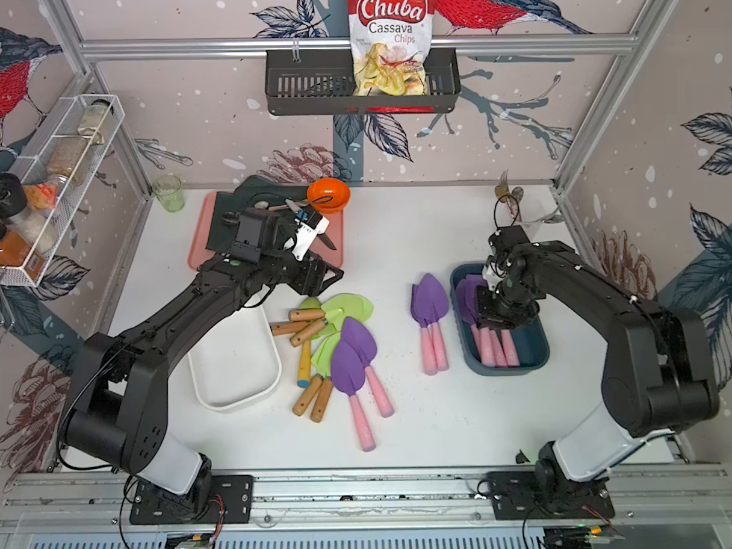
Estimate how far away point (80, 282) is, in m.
0.990
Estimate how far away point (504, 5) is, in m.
0.918
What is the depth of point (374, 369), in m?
0.892
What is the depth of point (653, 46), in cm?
92.3
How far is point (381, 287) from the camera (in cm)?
101.4
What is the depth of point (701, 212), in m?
0.809
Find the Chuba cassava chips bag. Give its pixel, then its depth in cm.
(389, 15), 83.4 cm
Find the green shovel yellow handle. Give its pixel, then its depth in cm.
(303, 379), 84.8 cm
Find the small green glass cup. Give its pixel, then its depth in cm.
(168, 188), 118.0 cm
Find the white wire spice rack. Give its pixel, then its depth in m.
(21, 250), 0.642 m
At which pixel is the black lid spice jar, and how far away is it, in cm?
(2, 194), 62.9 cm
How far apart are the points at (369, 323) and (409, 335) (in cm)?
9.2
